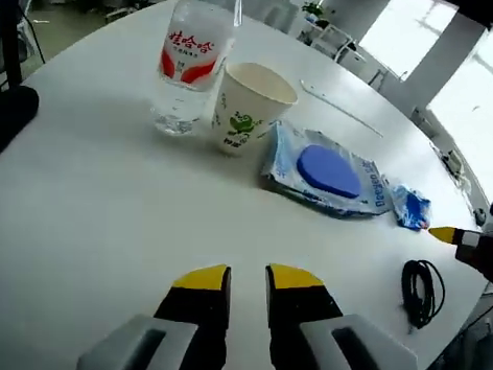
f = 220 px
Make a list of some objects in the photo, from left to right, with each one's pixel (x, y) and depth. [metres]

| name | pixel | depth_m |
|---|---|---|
| paper cup | [251, 97] | 0.172 |
| green potted plant | [313, 10] | 2.730 |
| white office chair | [332, 41] | 2.700 |
| blue wet wipes pack | [369, 197] | 0.284 |
| small blue plastic packet | [412, 210] | 0.336 |

